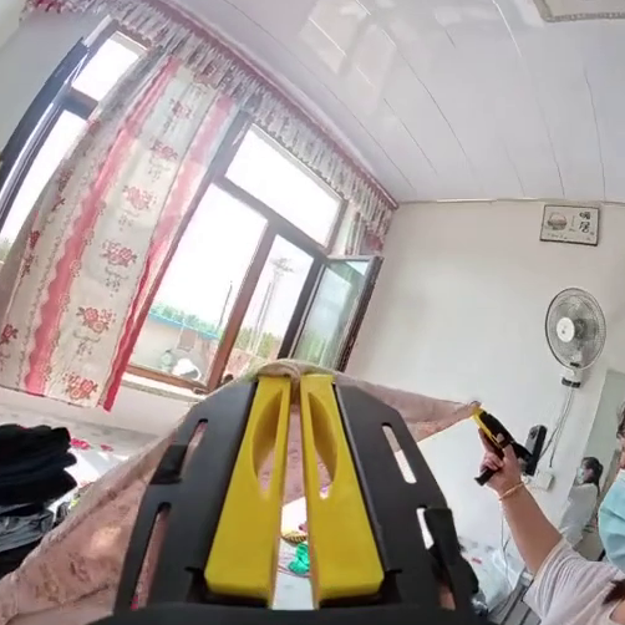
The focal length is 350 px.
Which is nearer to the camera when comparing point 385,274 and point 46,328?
point 46,328

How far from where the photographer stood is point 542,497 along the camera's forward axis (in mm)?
1631

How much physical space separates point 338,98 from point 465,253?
1.49m

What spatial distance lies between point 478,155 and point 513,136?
33.4cm

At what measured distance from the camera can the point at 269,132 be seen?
226.0 centimetres

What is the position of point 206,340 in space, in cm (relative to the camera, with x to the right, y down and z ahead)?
(-76.7, 18.8, 246.0)

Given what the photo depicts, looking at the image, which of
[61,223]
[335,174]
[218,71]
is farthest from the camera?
[335,174]

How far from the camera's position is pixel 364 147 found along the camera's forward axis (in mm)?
2661

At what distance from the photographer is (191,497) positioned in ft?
0.23

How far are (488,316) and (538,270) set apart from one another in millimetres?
508

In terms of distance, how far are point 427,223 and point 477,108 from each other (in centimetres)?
121.7

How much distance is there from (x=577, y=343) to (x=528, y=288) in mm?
632

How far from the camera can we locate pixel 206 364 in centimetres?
250.3

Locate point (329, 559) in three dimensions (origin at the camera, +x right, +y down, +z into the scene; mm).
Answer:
(4, 49, 59)

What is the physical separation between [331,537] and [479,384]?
8.149 feet

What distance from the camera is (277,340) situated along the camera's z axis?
2930 millimetres

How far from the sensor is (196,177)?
2.00 metres

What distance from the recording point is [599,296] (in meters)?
1.89

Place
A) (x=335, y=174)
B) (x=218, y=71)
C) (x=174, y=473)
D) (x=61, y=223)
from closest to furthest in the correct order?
(x=174, y=473)
(x=61, y=223)
(x=218, y=71)
(x=335, y=174)

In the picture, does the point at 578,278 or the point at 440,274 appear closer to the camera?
the point at 578,278

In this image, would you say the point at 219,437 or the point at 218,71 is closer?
the point at 219,437

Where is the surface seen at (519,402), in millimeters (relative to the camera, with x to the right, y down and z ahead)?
(1355, 537, 2002)

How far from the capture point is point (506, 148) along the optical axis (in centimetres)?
207.0
